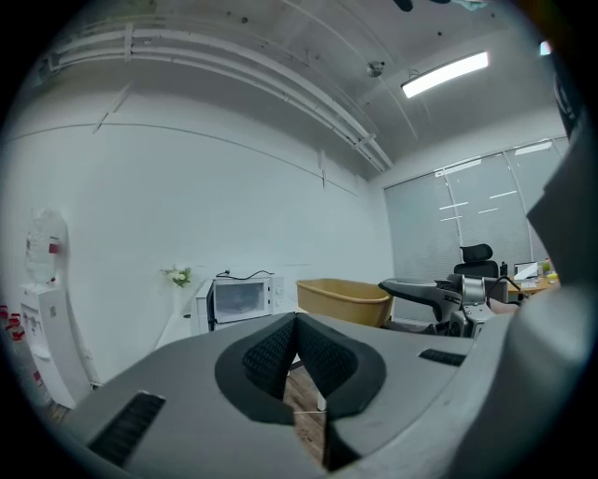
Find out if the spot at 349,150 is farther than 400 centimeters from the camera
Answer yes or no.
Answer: no
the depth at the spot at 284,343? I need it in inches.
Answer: 3.3 inches
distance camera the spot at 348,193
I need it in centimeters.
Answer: 233.6 centimeters
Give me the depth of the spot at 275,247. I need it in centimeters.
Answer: 136.1 centimeters
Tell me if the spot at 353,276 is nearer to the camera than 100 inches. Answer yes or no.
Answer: yes
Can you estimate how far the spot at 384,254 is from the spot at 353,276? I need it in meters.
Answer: 1.037 meters
